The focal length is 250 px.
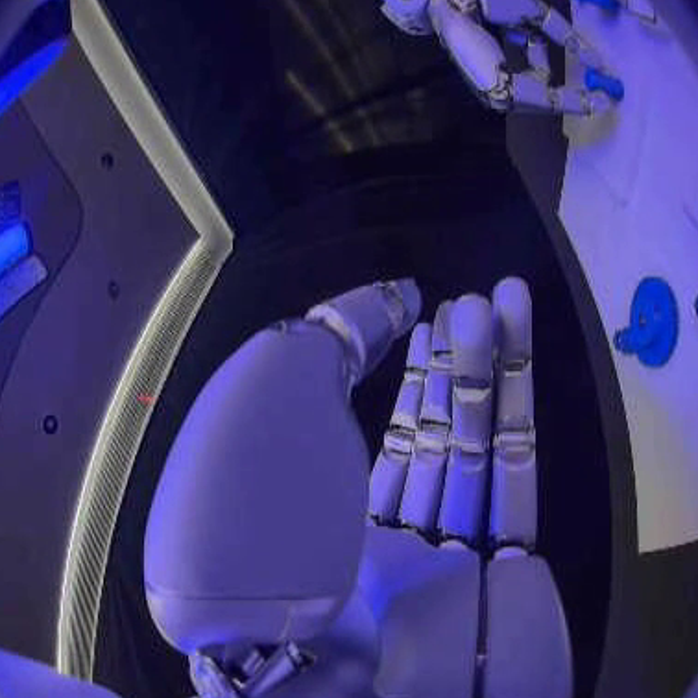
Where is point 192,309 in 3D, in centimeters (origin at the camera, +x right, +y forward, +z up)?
(-97.3, 139.7, 21.7)

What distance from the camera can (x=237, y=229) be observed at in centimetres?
164.6

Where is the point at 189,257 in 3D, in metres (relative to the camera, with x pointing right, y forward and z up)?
(-1.036, 1.420, 0.499)

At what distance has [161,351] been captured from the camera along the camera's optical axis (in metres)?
1.261

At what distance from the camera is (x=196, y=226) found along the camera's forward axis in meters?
1.471

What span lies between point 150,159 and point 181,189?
0.949 ft

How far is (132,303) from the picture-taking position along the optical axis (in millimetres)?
1173

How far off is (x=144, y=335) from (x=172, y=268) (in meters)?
0.388

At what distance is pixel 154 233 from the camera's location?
1270 millimetres

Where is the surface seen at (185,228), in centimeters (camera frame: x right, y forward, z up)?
(-109.4, 142.9, 67.7)

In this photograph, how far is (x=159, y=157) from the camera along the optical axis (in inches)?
48.93

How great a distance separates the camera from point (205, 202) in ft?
4.996

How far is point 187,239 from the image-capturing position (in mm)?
1440

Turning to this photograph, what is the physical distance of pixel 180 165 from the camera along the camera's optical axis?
4.512 ft
